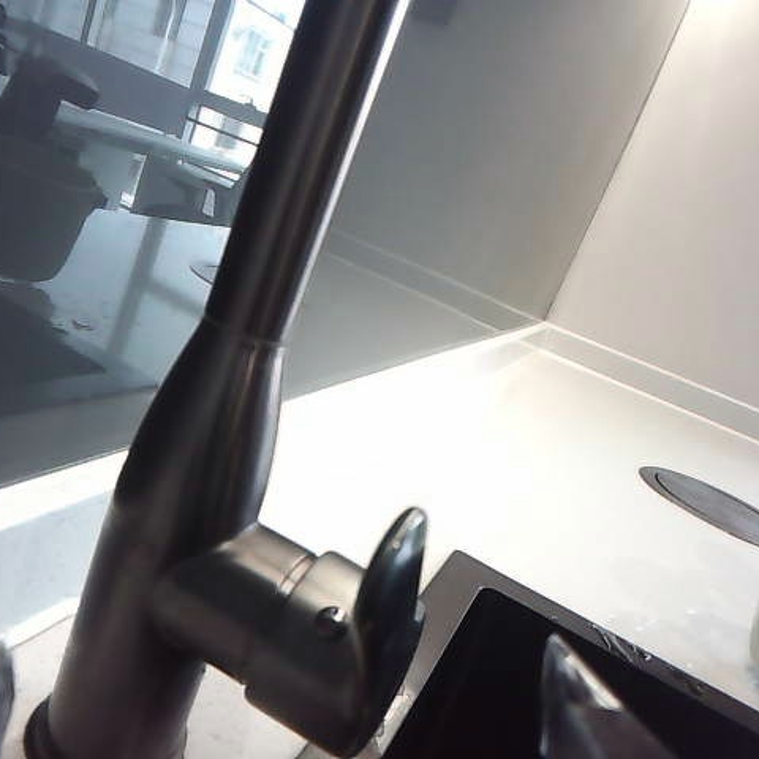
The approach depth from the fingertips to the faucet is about 7.4 cm.
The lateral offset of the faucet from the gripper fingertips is 3.1 cm left.
